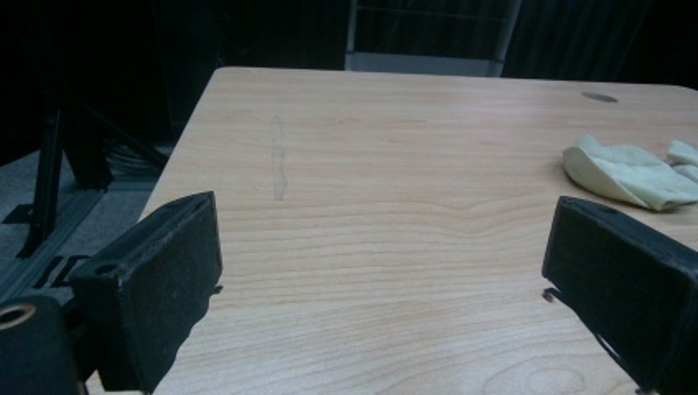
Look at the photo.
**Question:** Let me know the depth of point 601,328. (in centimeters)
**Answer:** 7.4

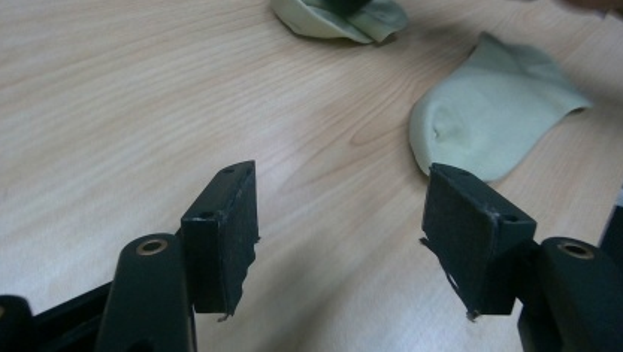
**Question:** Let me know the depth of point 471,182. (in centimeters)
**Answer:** 8.5

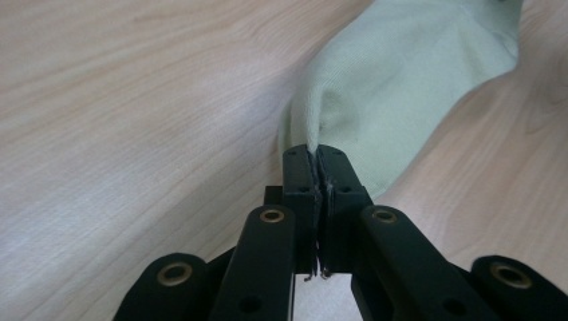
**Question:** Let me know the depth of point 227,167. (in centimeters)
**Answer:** 15.5

